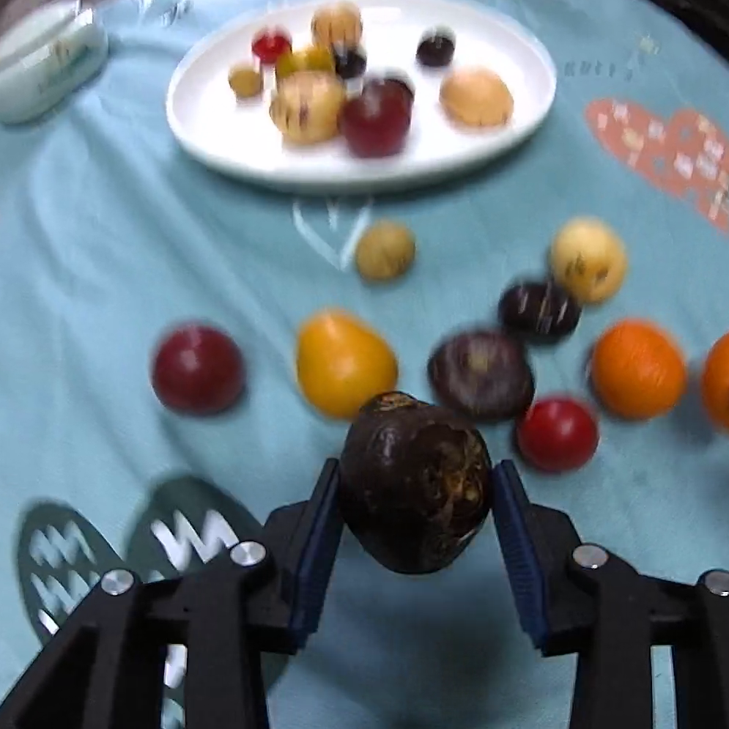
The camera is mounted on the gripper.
[INFO] the dark brown fruit width (real): 4.1 cm.
[INFO] the white plate at (x=213, y=132) to the bench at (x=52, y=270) straight line: 12.8 cm.
[INFO] the white plate distance from lens: 23.2 cm.
[INFO] the bench camera depth: 19.1 cm.
